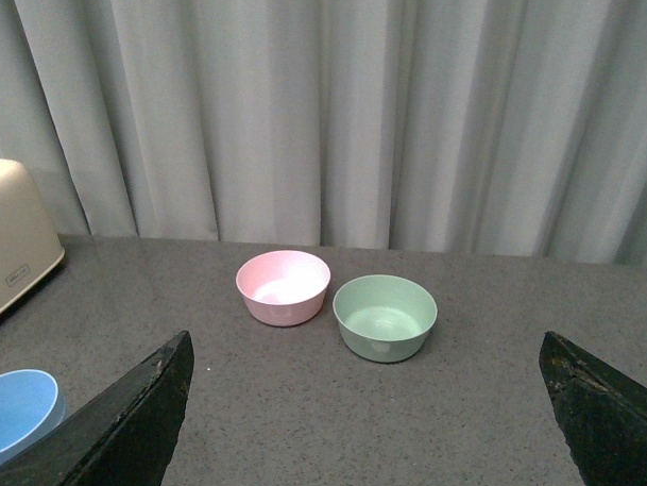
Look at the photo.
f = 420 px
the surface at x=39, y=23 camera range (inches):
20.7
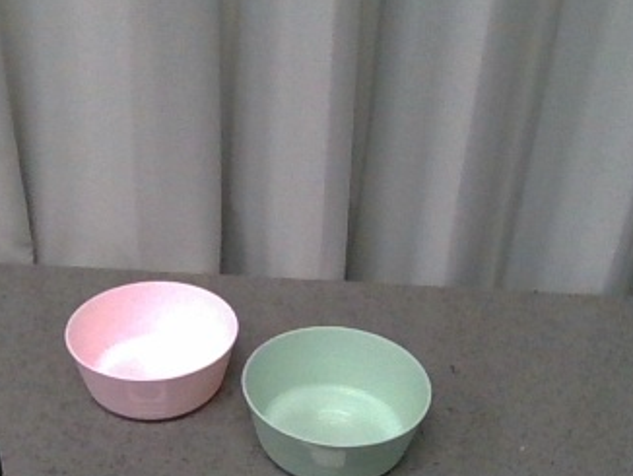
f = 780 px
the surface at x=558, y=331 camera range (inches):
25.3
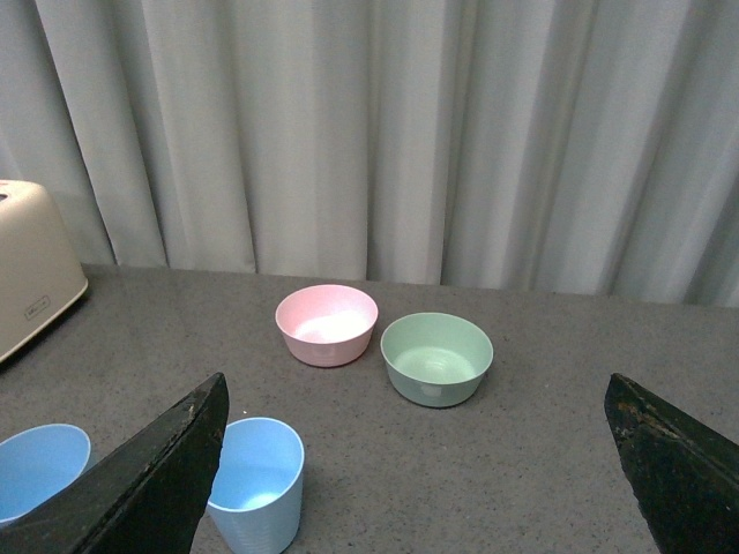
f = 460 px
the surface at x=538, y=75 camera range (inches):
21.4
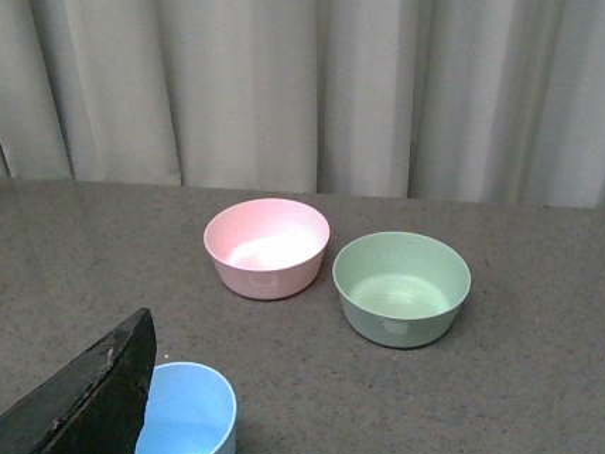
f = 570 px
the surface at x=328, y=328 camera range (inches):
19.5
